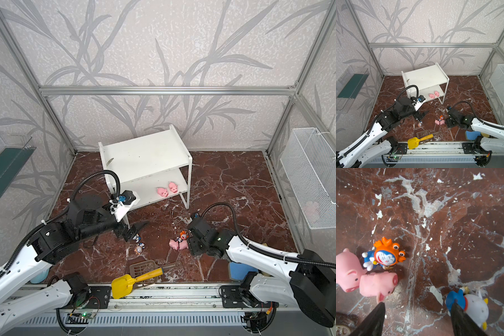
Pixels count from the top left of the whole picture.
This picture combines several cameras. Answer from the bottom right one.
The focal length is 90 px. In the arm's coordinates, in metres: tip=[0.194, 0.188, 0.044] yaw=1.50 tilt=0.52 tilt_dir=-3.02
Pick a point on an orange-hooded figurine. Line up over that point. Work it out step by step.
Orange-hooded figurine: at (387, 255)
Where the gripper would land: (418, 292)
Offset right in the picture: about -0.032 m
Offset up in the picture: about 0.048 m
Picture right, in the arm's axes = (cos(yaw), sin(yaw)) = (cos(1.50), sin(1.50)) = (0.071, 0.997)
Picture up, in the arm's axes = (-sin(yaw), cos(yaw)) = (-0.997, 0.071)
Move = offset right * picture right + offset up * picture up = -0.032 * (0.071, 0.997) + 0.048 * (-0.997, 0.071) = (-0.050, -0.028) m
Goal = tip + move = (0.194, 0.188) + (-0.050, -0.028) = (0.144, 0.160) m
Distance to move = sqrt((-0.050)^2 + (-0.028)^2) = 0.057 m
Lined up already (within 0.02 m)? 0.057 >= 0.02, so no
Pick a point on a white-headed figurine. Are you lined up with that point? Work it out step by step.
White-headed figurine: at (476, 307)
Where the gripper would land: (418, 292)
Offset right in the picture: about 0.064 m
Offset up in the picture: about -0.006 m
Picture right, in the arm's axes = (cos(yaw), sin(yaw)) = (cos(1.50), sin(1.50)) = (0.071, 0.997)
Picture up, in the arm's axes = (-sin(yaw), cos(yaw)) = (-0.997, 0.071)
Move = offset right * picture right + offset up * picture up = 0.064 * (0.071, 0.997) + (-0.006) * (-0.997, 0.071) = (0.011, 0.063) m
Goal = tip + move = (0.194, 0.188) + (0.011, 0.063) = (0.205, 0.251) m
Distance to move = sqrt(0.011^2 + 0.063^2) = 0.064 m
Lined up (within 0.02 m)? 0.064 >= 0.02, so no
